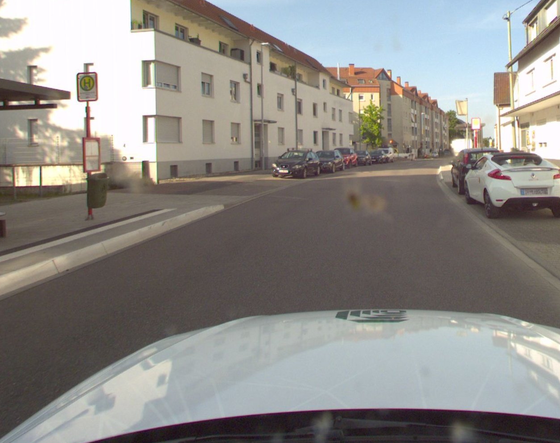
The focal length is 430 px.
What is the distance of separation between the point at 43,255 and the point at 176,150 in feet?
60.1

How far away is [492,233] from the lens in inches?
282

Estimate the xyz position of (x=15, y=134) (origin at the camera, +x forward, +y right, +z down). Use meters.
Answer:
(25.01, -13.27, -4.68)

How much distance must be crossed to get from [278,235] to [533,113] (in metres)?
20.4

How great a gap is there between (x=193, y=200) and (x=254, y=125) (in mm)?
18955

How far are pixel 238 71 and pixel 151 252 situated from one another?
24.2 m

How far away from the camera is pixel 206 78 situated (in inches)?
1038

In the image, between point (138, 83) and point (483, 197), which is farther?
point (138, 83)

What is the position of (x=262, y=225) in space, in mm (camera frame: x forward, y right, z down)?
(9049, -268, 49)

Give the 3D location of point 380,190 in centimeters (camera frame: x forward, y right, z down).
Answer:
(1519, 363, -108)

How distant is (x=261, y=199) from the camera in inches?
549

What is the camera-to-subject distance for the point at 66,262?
6.76 m

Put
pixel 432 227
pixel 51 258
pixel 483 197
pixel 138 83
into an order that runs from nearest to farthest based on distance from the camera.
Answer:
pixel 51 258, pixel 432 227, pixel 483 197, pixel 138 83

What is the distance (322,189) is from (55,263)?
10.8 metres

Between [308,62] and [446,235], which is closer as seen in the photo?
[446,235]

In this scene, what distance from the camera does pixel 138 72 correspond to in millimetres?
22661

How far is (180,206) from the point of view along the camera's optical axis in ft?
37.9

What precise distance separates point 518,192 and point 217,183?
13873 millimetres

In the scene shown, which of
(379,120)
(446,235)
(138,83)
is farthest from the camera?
(379,120)

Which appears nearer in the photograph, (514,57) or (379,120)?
(514,57)

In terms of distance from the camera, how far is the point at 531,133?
21.1m

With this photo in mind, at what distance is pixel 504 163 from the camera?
880cm

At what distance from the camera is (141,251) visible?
7423 mm
